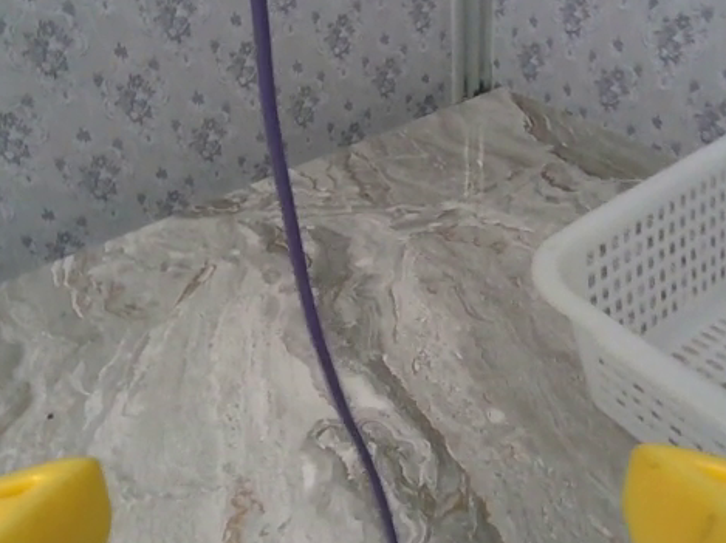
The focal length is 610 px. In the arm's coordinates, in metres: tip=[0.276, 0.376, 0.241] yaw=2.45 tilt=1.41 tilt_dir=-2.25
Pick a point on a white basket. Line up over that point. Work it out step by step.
White basket: pixel (702, 288)
Spot straight below the gripper: below the picture
Error right in the picture ~ 0.211 m
Error up in the picture ~ 0.254 m
Picture right, in the arm's axes = (cos(yaw), sin(yaw)) = (cos(2.45), sin(2.45)) = (-0.770, 0.638)
Picture up, in the arm's axes = (-sin(yaw), cos(yaw)) = (-0.638, -0.770)
Move = error right * picture right + error up * picture up = 0.211 * (-0.770, 0.638) + 0.254 * (-0.638, -0.770) = (-0.325, -0.061) m
New position = tip + move = (0.276, 0.376) + (-0.325, -0.061) = (-0.049, 0.315) m
Length of the move = sqrt((-0.325)**2 + (-0.061)**2) = 0.331 m
Already lined up (within 0.02 m)? 0.331 >= 0.02, so no
